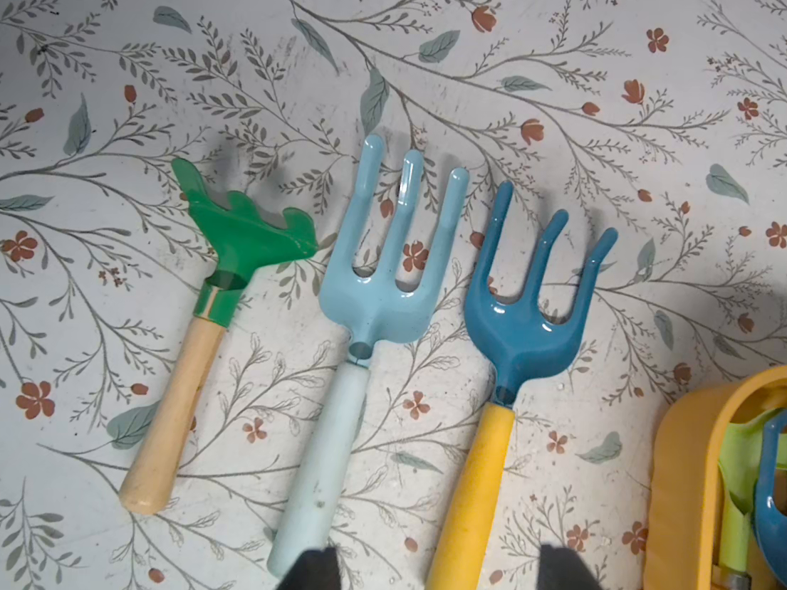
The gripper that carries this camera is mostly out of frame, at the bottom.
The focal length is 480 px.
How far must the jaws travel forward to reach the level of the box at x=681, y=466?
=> about 12.1 centimetres
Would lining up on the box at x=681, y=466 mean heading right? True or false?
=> true
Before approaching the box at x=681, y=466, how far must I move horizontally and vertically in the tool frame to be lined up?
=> right by 12.8 centimetres, down by 9.3 centimetres
